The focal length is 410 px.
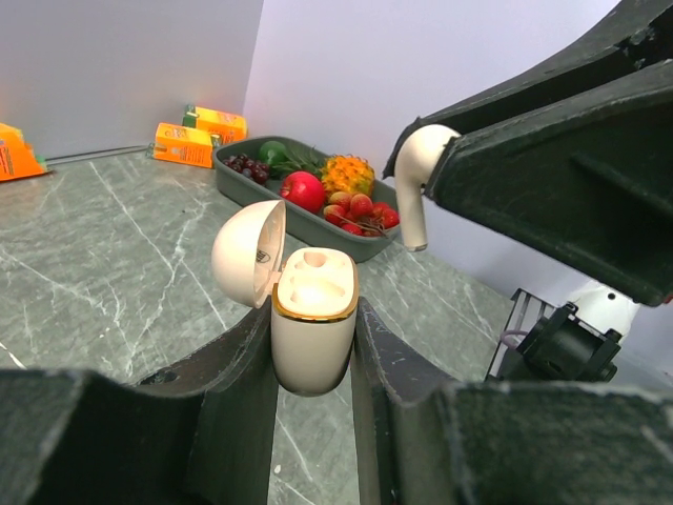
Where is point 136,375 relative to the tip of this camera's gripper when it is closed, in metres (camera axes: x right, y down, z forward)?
(-0.189, 0.100, 0.251)

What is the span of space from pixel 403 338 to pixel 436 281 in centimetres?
18.1

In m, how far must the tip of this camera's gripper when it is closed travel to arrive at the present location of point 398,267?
0.569

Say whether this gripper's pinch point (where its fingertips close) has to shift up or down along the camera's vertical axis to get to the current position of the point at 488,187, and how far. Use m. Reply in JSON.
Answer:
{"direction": "up", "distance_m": 0.033}

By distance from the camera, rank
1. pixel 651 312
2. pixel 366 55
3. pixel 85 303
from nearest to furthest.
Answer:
pixel 85 303, pixel 651 312, pixel 366 55

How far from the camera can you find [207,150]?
2.545 ft

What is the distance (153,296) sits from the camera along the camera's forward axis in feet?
1.608

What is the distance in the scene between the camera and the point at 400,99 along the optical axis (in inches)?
30.14

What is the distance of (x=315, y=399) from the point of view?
440mm

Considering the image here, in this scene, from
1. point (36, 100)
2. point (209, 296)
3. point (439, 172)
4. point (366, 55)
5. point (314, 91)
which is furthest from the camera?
point (314, 91)

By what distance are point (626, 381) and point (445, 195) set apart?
28.53 inches

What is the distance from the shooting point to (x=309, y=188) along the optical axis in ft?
2.312

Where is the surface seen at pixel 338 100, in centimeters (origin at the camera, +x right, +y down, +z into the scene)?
(0.6, -31.2, 82.9)

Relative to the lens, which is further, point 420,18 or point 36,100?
point 420,18

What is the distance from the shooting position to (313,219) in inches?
24.78

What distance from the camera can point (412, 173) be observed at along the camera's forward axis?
0.099m

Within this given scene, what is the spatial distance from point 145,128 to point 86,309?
0.475 m

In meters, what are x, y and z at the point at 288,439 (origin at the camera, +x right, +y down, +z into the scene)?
(-0.045, 0.177, 0.394)

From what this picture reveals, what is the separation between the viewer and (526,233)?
0.335 feet

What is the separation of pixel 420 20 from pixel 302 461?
69.8 centimetres

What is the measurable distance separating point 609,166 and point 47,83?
0.765 m

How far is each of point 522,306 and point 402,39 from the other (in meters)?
0.518

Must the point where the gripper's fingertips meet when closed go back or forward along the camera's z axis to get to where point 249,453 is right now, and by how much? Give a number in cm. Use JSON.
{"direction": "back", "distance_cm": 6.2}

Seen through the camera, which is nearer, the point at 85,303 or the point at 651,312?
the point at 85,303

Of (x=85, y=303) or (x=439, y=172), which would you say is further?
(x=85, y=303)

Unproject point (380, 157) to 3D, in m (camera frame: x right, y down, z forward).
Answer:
(0.090, -0.196, 0.826)

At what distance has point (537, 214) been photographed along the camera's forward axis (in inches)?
3.96
